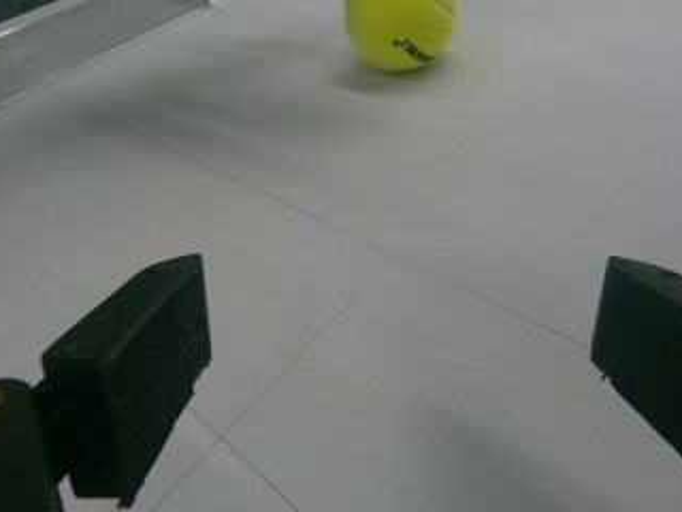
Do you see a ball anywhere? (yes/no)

yes

